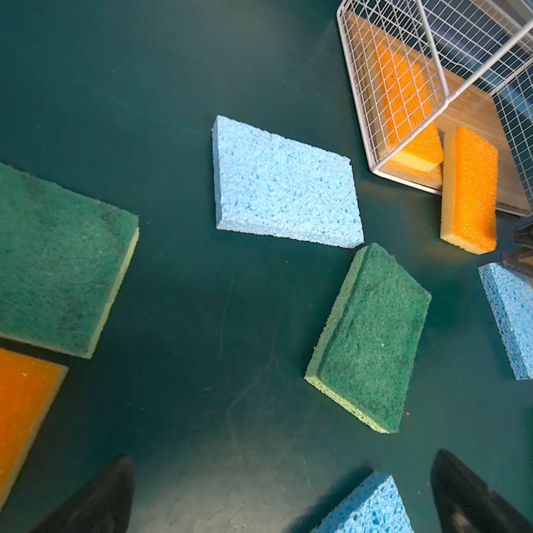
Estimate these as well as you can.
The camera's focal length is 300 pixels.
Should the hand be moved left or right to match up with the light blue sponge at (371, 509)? right
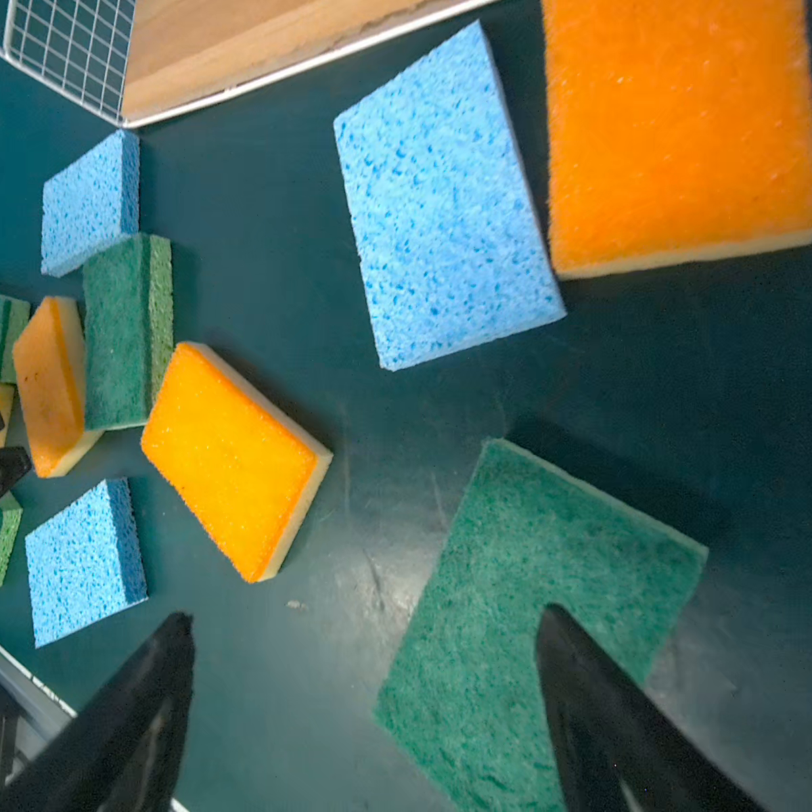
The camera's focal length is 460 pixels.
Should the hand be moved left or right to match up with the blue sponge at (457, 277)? right
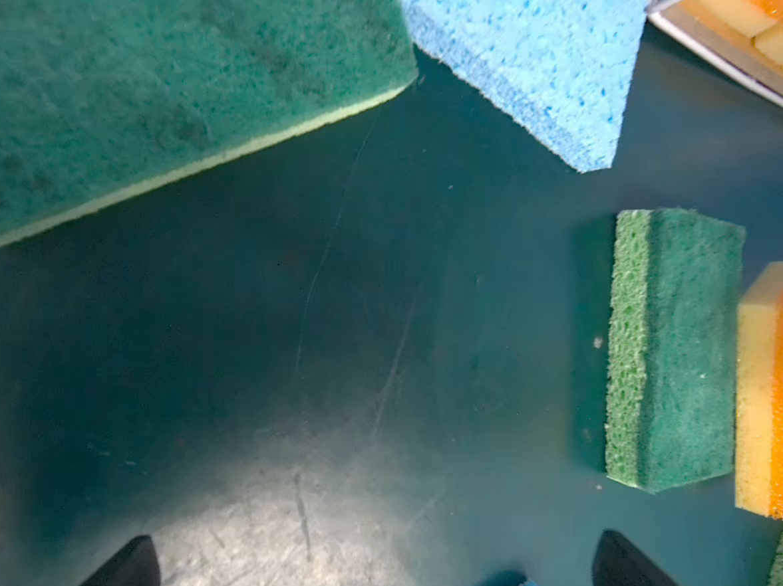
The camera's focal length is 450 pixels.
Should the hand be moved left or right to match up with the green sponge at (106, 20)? left
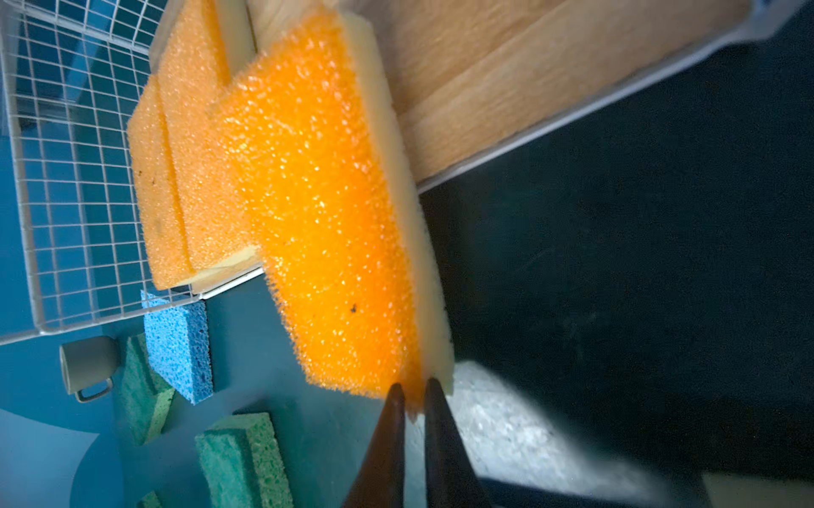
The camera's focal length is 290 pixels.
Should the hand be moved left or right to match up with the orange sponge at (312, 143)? left
